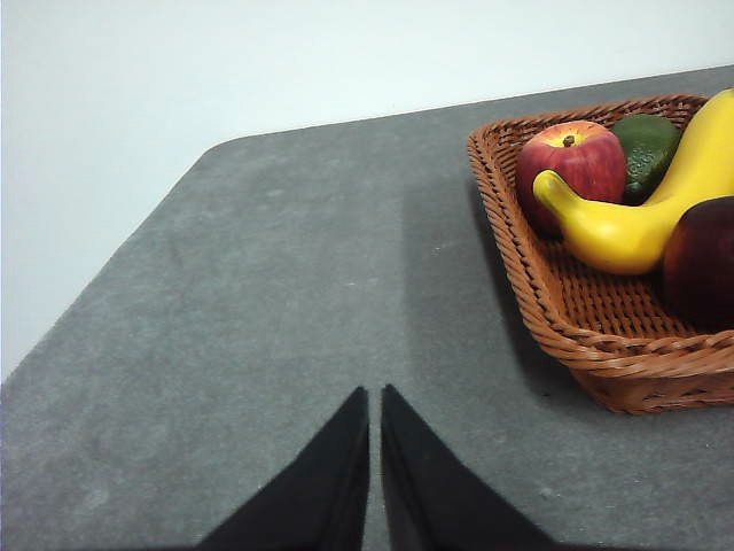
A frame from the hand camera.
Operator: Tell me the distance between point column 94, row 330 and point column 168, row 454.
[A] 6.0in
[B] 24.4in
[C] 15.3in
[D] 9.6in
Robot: A
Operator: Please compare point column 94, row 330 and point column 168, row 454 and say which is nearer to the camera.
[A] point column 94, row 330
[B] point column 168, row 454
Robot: B
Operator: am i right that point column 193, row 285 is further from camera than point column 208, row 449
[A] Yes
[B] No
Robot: A
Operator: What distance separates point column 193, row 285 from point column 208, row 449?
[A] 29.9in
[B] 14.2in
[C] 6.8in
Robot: C
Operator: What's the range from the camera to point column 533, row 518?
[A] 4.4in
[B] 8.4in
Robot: B
